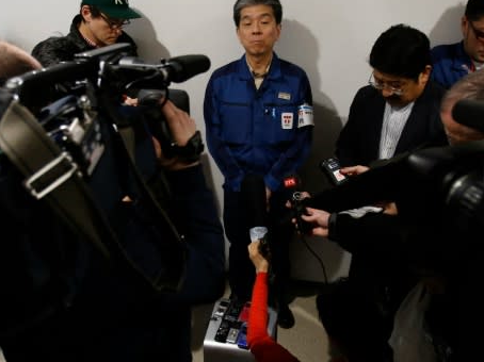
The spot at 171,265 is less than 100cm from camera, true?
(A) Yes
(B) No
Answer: A
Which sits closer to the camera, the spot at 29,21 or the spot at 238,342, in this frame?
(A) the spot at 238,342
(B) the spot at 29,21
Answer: A
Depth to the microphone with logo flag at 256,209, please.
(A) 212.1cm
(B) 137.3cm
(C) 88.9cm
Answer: B
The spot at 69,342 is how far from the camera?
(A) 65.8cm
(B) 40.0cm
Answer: A
